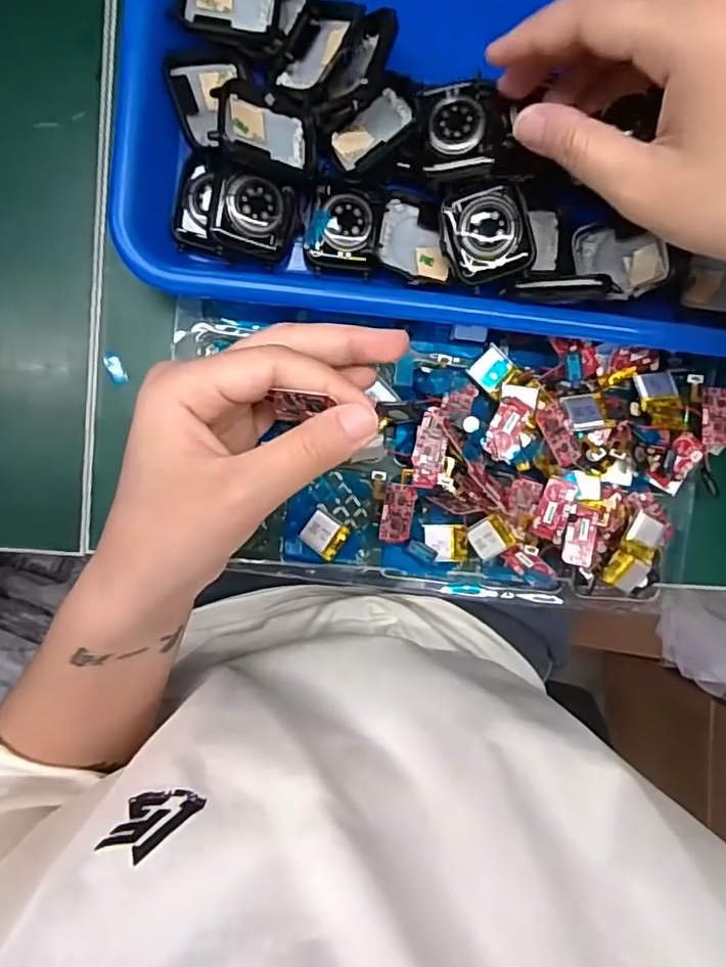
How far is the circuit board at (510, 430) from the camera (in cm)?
28.4
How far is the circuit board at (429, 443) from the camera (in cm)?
28.7
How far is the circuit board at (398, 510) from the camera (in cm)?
29.3
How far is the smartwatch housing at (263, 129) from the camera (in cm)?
25.7
